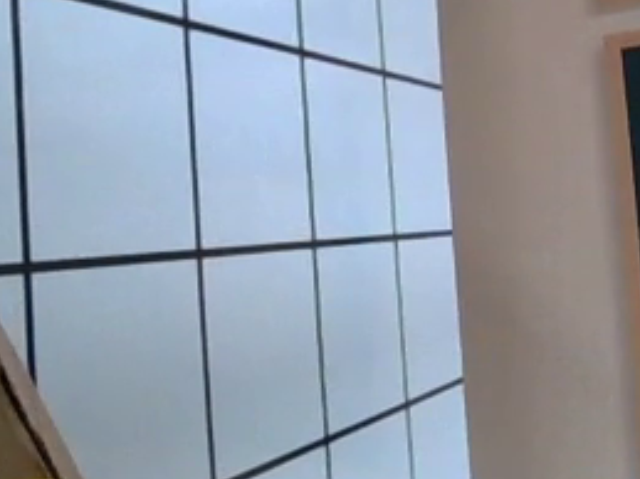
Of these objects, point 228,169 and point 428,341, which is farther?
point 428,341

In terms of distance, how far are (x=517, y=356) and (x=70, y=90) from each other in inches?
18.36

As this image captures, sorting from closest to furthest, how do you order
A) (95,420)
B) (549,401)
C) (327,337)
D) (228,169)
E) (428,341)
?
(95,420)
(228,169)
(327,337)
(428,341)
(549,401)

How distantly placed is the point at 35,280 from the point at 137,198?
2.52 inches

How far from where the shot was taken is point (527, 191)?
72.5 centimetres

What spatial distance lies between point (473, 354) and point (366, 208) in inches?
8.95

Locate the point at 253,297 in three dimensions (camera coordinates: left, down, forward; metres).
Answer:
(0.031, 0.026, 0.455)

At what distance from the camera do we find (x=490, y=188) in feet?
2.416

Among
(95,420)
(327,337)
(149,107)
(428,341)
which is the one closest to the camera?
(95,420)

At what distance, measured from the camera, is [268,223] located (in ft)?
1.539

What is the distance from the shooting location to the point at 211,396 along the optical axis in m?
0.422

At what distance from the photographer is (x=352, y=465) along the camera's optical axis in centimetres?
52.8

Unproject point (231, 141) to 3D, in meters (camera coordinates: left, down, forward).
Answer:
(0.041, -0.045, 0.445)

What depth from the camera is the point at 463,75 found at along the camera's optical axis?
0.745 meters

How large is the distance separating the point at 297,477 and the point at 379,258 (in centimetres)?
14.8

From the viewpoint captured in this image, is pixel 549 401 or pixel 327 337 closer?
pixel 327 337

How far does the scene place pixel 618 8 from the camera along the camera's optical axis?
0.691 metres

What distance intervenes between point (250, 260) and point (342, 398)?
4.38 inches

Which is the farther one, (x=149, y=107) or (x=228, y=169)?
(x=228, y=169)

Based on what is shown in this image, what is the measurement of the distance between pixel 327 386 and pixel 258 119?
0.144m

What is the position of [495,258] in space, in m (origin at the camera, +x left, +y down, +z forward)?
(-0.130, 0.013, 0.736)

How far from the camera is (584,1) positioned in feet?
2.303

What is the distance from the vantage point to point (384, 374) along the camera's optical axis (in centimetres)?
57.1
